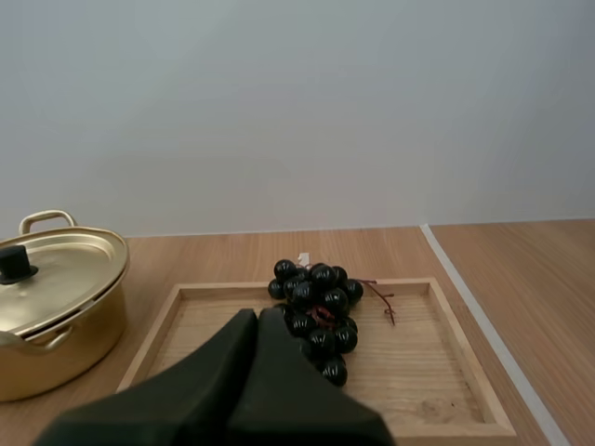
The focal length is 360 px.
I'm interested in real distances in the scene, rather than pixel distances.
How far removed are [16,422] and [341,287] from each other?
0.872ft

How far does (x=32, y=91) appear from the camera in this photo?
42.1 centimetres

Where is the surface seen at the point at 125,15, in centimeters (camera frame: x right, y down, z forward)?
(-18.8, -22.5, 37.9)

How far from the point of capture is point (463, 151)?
450 millimetres

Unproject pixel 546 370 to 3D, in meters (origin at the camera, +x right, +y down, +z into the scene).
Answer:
(0.191, 0.112, 0.278)

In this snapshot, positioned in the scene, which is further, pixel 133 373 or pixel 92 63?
pixel 92 63

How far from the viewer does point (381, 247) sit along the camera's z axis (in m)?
0.454

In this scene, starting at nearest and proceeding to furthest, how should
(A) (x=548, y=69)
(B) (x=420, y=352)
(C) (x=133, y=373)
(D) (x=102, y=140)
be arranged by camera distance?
(C) (x=133, y=373) → (B) (x=420, y=352) → (A) (x=548, y=69) → (D) (x=102, y=140)

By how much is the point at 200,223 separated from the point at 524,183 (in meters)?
0.439

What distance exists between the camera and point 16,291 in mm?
279

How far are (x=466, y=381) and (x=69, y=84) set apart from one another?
506 millimetres

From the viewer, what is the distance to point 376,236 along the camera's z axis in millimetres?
479

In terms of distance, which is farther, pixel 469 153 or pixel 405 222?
pixel 405 222

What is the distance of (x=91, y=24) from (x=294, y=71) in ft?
0.731

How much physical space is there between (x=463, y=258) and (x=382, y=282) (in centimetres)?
13.3

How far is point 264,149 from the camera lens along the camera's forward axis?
0.452 m

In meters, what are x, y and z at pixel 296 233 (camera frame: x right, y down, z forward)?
(-0.008, 0.010, 0.499)

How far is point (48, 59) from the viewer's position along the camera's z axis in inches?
15.84

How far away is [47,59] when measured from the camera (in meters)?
0.402

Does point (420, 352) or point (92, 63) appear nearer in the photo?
point (420, 352)

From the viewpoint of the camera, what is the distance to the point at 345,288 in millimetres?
314

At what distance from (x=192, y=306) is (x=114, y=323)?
71 millimetres

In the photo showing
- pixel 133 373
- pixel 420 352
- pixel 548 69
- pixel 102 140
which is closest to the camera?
pixel 133 373
